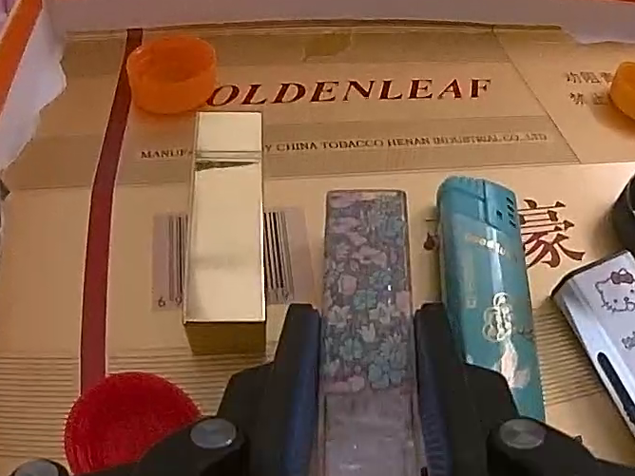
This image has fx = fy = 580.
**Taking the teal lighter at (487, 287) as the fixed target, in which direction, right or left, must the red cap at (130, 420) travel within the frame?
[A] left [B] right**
[B]

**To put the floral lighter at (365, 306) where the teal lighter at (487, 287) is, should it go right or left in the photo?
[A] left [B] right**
[B]

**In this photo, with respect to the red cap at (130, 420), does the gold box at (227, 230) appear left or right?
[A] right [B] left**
[A]

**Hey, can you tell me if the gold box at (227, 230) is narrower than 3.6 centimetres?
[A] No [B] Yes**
[B]

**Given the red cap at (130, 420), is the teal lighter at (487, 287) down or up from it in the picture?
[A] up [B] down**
[A]

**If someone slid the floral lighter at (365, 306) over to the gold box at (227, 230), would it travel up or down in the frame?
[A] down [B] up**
[B]

